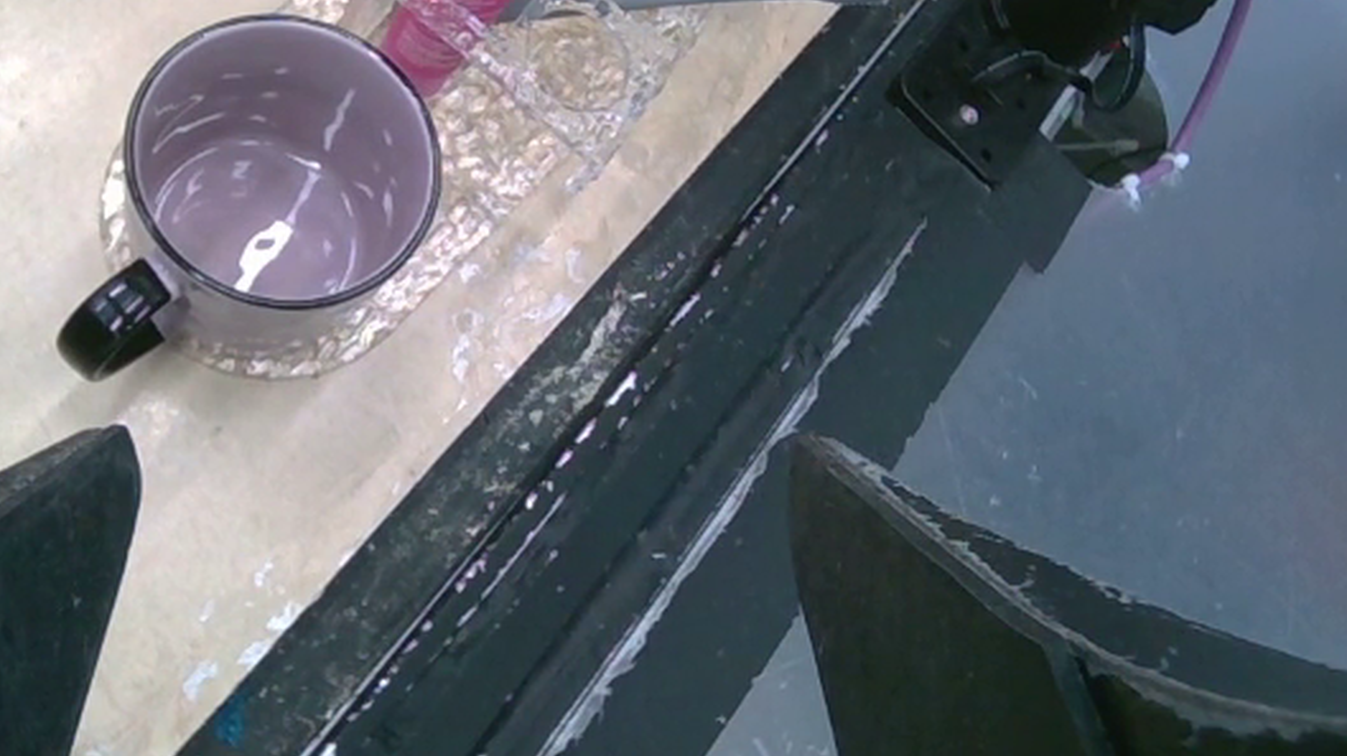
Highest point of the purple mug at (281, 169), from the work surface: 8.9cm.
